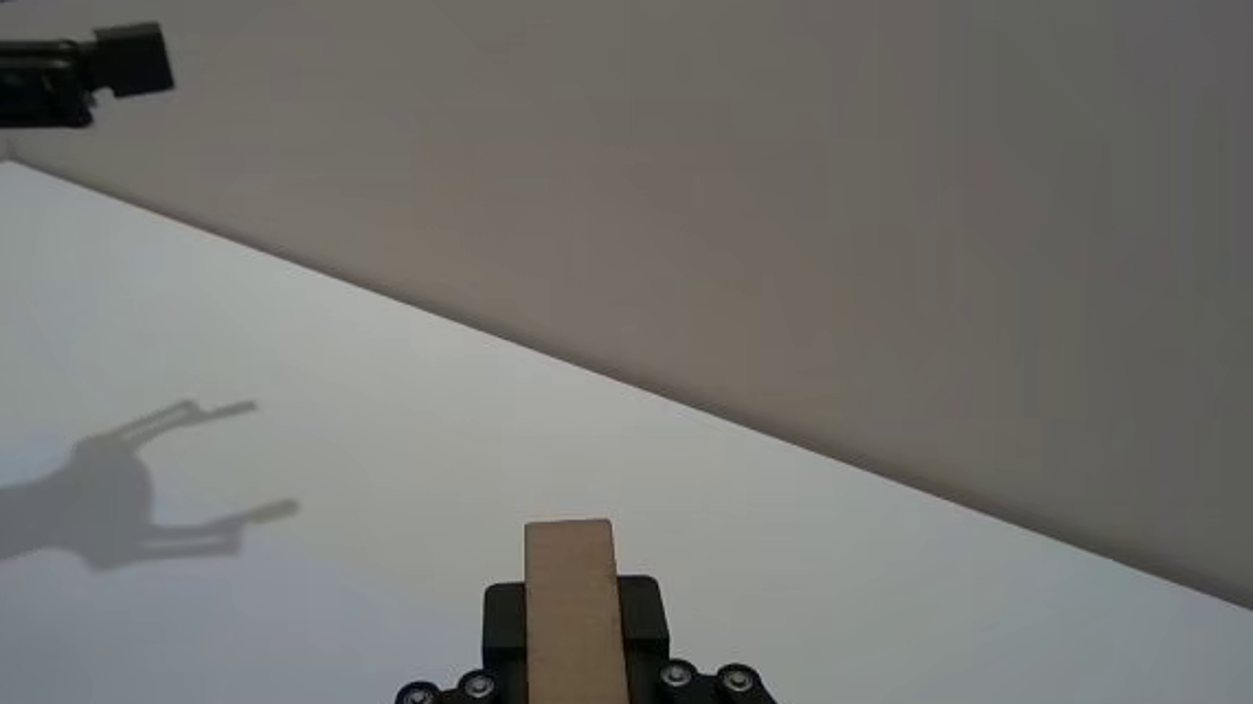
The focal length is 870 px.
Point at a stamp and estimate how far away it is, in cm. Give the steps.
Location: (573, 650)
Opposite edges: (526, 654), (627, 649)
Span in the image = sqrt((627 - 526)^2 + (654 - 649)^2) = 101 px
Physical span ≈ 1.7 cm
Distance from the camera = focal length * physical span / span in the image = 870 * 1.7 / 101 = 14.6 cm
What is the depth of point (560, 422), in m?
0.45
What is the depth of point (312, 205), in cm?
56.2
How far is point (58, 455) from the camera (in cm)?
41.0
